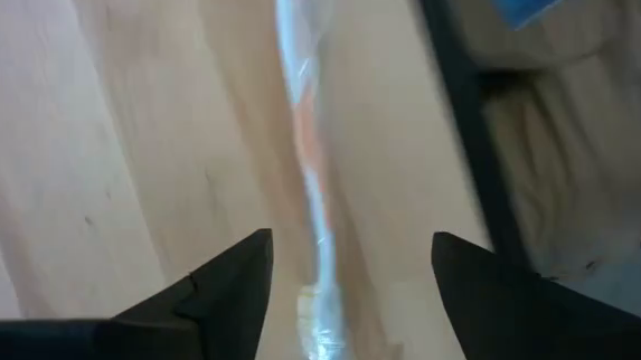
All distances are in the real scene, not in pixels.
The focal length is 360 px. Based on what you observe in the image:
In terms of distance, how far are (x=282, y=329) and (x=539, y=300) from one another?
0.513ft

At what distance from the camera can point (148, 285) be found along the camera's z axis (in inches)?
6.96

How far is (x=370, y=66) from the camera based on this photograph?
0.747 ft

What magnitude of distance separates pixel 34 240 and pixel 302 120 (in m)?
0.144

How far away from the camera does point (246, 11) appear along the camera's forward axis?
20.7cm

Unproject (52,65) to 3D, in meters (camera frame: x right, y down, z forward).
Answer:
(-0.128, -0.055, 0.172)

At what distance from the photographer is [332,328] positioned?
204 millimetres

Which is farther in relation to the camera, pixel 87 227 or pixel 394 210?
pixel 394 210

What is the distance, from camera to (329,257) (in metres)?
0.208

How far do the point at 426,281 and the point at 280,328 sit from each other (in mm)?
96

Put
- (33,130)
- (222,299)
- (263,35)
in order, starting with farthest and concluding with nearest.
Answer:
(263,35), (33,130), (222,299)

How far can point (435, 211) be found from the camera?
9.22 inches

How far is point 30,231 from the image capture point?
16.4cm

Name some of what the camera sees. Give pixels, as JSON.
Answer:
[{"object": "clear wrapped stick", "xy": [309, 190]}]

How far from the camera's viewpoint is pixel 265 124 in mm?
204

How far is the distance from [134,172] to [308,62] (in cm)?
11.4

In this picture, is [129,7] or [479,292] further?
[129,7]

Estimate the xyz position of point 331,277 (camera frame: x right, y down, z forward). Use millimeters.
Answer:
(6, 56, 207)
